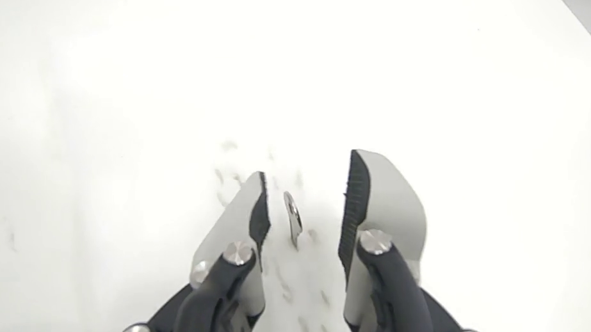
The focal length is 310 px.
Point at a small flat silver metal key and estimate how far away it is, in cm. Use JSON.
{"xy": [293, 224], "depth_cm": 14.9}
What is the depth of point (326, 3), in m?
0.20
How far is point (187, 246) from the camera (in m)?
0.14
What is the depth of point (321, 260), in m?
0.14
